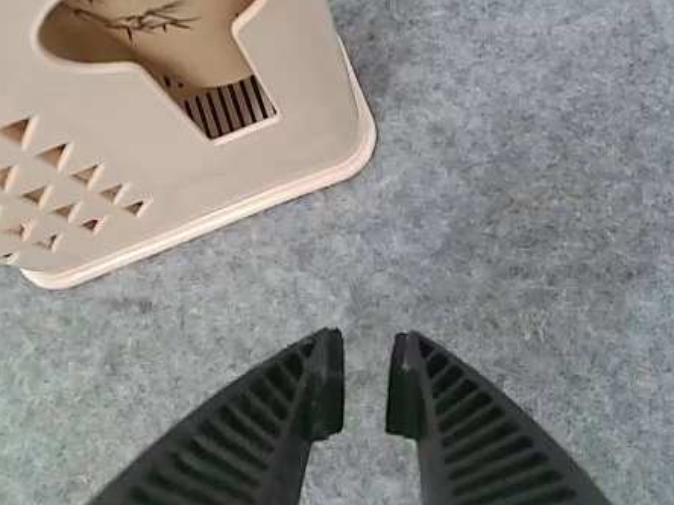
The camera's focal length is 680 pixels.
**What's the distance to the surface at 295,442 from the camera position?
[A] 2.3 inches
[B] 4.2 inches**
[B]

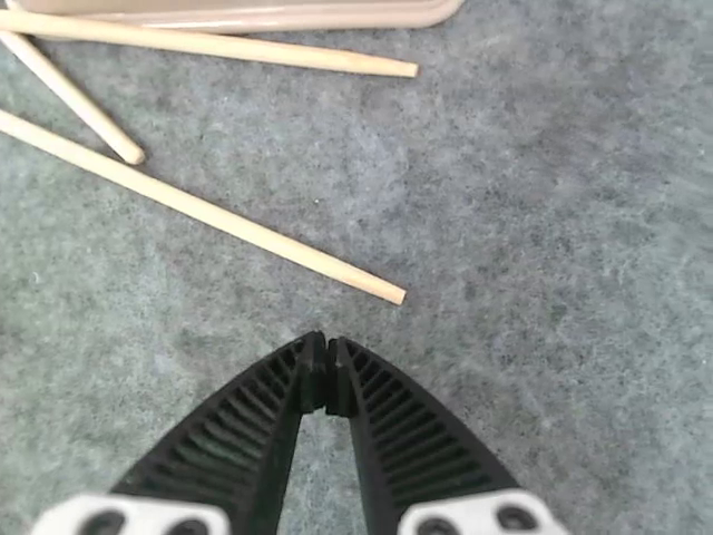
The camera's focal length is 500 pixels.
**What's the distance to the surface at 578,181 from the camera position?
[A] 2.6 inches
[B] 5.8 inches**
[B]

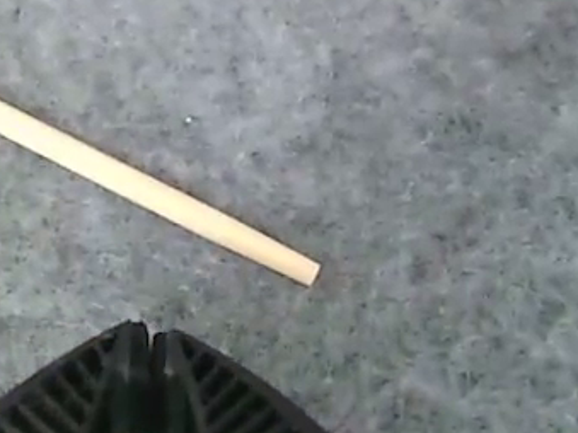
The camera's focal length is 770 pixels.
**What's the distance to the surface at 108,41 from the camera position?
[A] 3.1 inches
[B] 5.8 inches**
[B]

